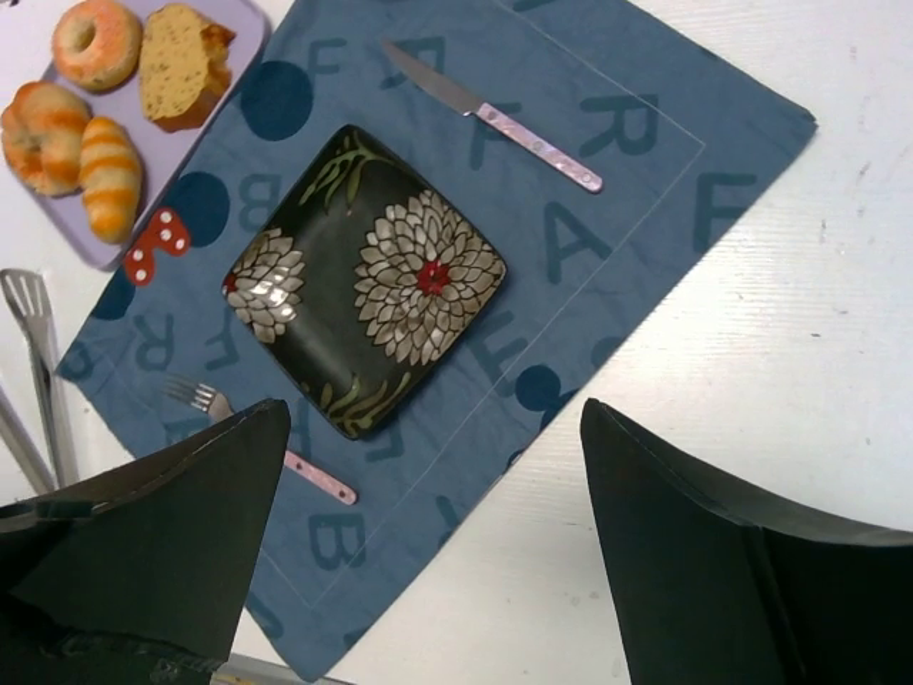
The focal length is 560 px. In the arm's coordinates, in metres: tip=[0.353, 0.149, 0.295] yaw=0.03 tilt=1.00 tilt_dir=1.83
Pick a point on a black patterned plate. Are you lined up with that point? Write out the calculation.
Black patterned plate: at (365, 274)
Spot straight below the gripper: (576, 401)
Gap right in the picture ≈ -0.169 m
Gap up in the picture ≈ 0.102 m
Picture right, in the arm's axes = (cos(yaw), sin(yaw)) = (cos(0.03), sin(0.03)) = (1.000, 0.030)
Picture up, in the arm's axes = (-sin(yaw), cos(yaw)) = (-0.030, 1.000)
Move = gap right * picture right + gap up * picture up = -0.169 * (1.000, 0.030) + 0.102 * (-0.030, 1.000) = (-0.172, 0.097) m
New position = tip + move = (0.353, 0.149) + (-0.172, 0.097) = (0.181, 0.246) m
Distance to move = sqrt((-0.172)^2 + 0.097^2) = 0.197 m
Lined up (within 0.02 m)? 0.197 >= 0.02, so no
